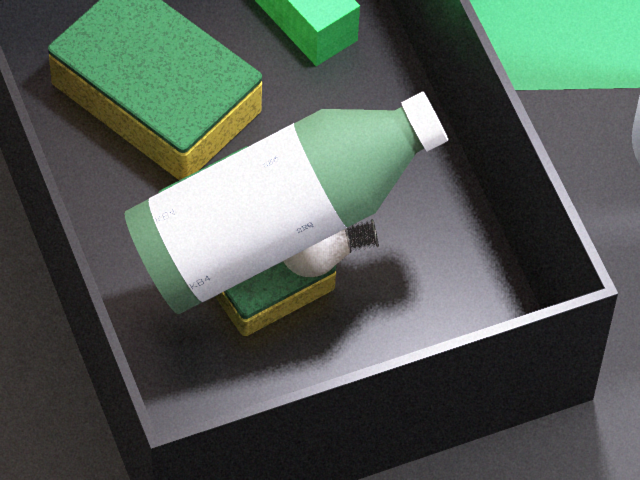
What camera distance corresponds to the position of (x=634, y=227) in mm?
1643

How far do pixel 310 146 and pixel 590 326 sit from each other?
0.178 meters

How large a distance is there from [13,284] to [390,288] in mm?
216

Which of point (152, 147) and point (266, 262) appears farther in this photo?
point (152, 147)

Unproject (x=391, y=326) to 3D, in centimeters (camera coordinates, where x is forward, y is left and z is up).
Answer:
(160.1, -4.1, -4.9)

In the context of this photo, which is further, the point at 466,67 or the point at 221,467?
the point at 466,67

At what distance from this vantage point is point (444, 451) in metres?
1.565

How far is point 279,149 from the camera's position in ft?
4.969

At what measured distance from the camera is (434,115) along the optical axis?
1.517m

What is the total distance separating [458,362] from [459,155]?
0.217 m

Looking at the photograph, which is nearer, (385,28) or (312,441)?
(312,441)

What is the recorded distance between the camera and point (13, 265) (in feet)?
5.312

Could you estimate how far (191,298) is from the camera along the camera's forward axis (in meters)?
1.528

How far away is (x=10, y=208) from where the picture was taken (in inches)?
64.52

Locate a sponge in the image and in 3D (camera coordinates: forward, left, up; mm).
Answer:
(156, 81), at (1637, 95, 92)

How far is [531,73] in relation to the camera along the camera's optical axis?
1697 mm

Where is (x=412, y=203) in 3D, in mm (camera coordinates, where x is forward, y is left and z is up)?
(1644, -54, 21)

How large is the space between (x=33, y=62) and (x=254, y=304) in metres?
0.226
